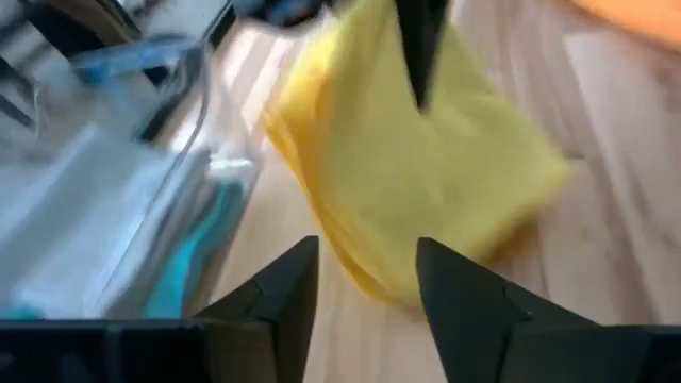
Is the distance from the camera to point 89,239 greater than the distance to point 435,226? Format: JSON
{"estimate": true}
Would point 432,257 be more than 57 millimeters from the camera in this shot? Format: JSON
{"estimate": true}
What depth does the camera see point 246,76 at (millimetres)? Format: JSON
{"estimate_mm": 412}
Can you tell if point 408,288 is closer to the camera than point 255,279? Format: JSON
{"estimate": false}
I'd like to know the distance between point 408,288 and point 246,76. Answer in millimetres. Format: JSON
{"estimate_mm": 334}
What is the depth value of point 414,310 (millimetres)? Format: JSON
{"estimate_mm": 196}
If you measured straight from point 432,257 to point 414,310 with a ruler, what would you get (millimetres)? Format: JSON
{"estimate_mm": 119}
